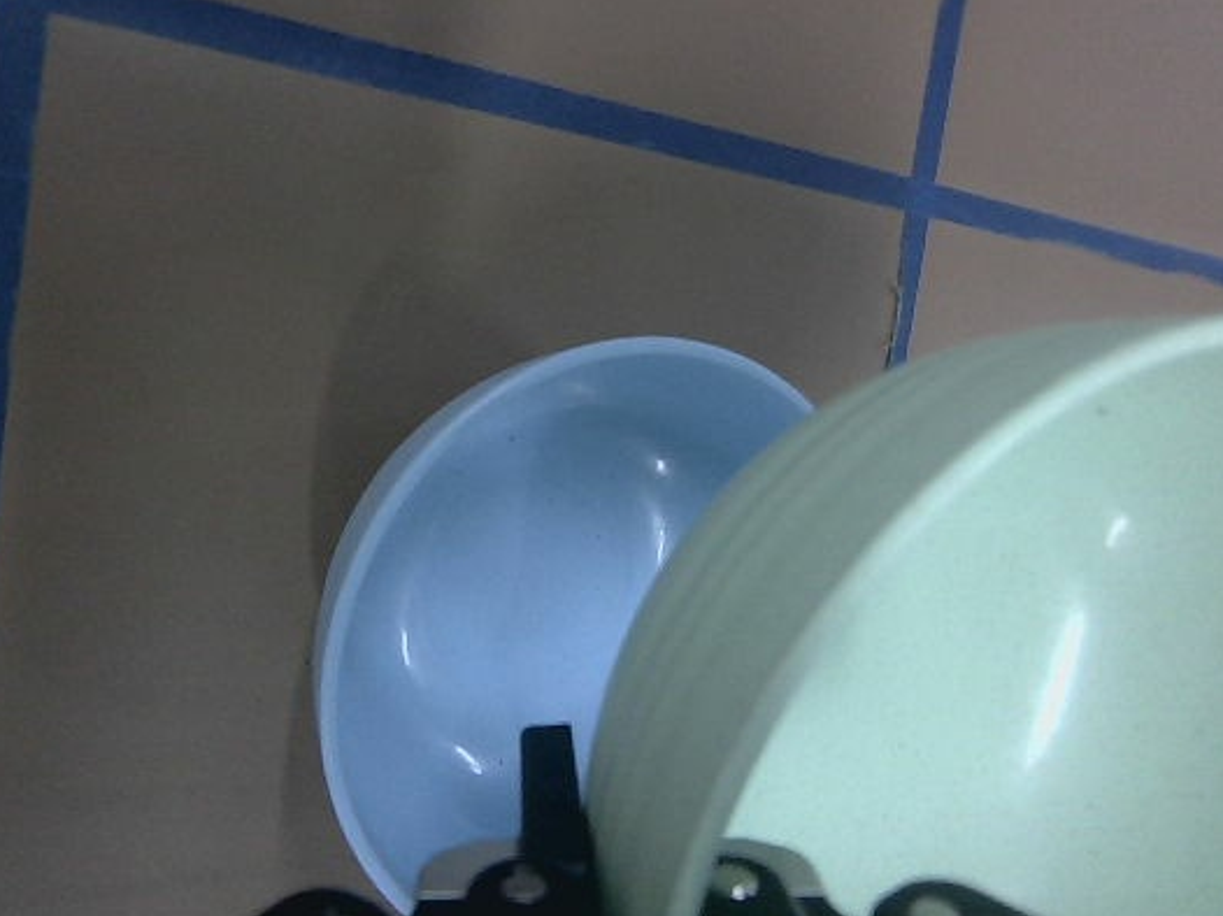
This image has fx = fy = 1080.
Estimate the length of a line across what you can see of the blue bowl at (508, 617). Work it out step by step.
Actual size ≈ 11.3 cm
Opposite edges: (347, 841), (657, 338)
Apparent size = √((657 − 347)² + (841 − 338)²) = 591 px
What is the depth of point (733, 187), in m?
0.286
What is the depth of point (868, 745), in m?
0.159
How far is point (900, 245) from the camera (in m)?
0.316
